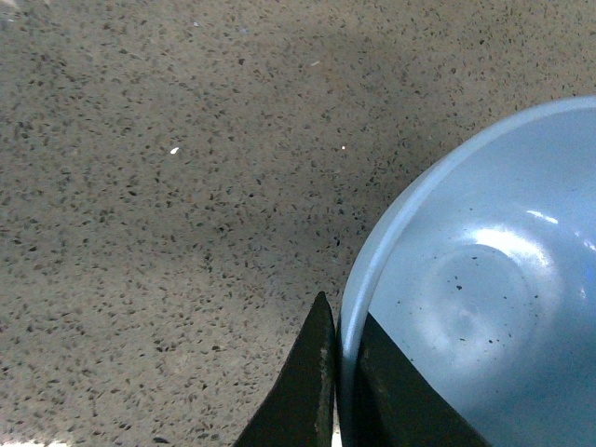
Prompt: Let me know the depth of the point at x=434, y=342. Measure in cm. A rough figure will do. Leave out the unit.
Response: 13

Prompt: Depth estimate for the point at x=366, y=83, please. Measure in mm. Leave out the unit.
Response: 182

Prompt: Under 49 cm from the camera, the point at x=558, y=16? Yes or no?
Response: Yes.

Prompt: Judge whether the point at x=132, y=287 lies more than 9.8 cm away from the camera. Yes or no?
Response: Yes.

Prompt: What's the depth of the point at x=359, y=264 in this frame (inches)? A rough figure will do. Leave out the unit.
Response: 3

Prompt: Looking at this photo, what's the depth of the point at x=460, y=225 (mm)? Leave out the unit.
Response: 132

